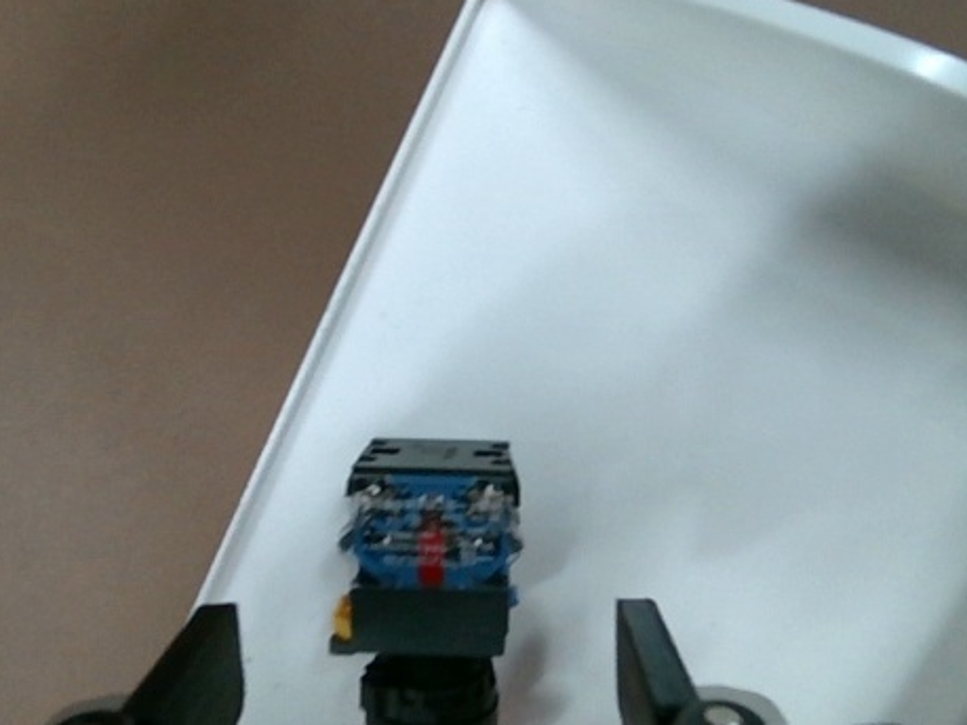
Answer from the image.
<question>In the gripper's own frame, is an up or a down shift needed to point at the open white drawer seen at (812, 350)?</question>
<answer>It's up.</answer>
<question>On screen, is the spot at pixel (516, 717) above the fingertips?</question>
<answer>No.</answer>
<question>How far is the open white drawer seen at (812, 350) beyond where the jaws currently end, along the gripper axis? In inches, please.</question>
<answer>Still 1.2in.</answer>
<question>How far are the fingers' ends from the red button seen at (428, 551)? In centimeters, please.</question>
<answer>It measures 1.5cm.</answer>
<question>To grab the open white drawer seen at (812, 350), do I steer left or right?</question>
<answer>Right, as far as I can tell.</answer>
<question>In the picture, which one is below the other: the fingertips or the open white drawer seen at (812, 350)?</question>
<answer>In the picture, the fingertips are below the open white drawer seen at (812, 350).</answer>
